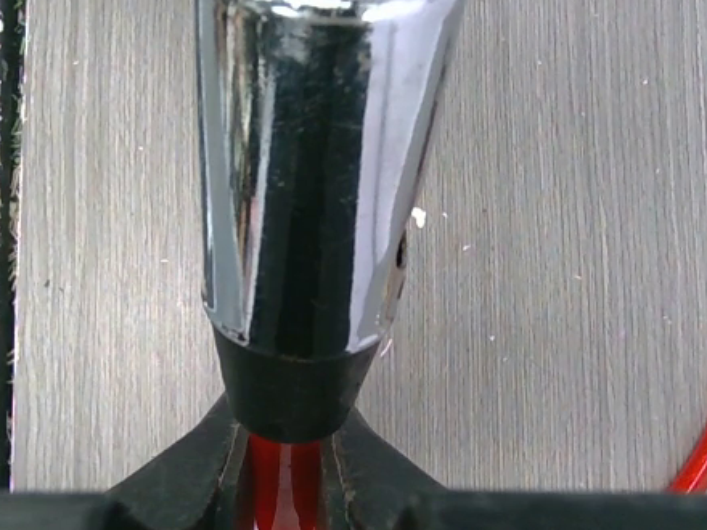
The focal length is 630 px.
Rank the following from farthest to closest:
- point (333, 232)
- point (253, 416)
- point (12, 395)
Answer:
1. point (12, 395)
2. point (253, 416)
3. point (333, 232)

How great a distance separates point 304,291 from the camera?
2.70 inches

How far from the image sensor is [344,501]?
2.97 inches

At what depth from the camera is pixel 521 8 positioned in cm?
32.9

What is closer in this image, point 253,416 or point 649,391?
point 253,416

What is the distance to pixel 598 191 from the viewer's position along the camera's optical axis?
321 millimetres

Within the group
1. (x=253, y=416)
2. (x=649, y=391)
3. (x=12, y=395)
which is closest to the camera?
(x=253, y=416)

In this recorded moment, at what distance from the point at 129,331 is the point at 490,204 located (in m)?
0.183

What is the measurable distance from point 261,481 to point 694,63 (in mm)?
323

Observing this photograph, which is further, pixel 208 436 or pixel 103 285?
pixel 103 285

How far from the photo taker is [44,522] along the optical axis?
3.1 centimetres

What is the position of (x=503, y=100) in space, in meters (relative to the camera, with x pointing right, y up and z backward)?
(0.072, 0.080, -0.322)

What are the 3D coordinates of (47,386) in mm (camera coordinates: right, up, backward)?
(-144, -57, -281)

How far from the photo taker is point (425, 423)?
0.976 ft

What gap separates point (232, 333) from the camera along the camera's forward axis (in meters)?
0.076

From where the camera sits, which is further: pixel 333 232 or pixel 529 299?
pixel 529 299

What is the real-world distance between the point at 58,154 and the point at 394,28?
0.284m

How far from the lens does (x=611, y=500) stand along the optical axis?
0.115 feet

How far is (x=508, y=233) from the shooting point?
1.028 ft

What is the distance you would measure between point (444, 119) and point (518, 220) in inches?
2.39

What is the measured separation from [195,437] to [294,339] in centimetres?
3.8

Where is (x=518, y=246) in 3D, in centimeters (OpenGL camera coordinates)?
(7.8, 0.8, -31.3)

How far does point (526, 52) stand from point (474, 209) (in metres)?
0.083
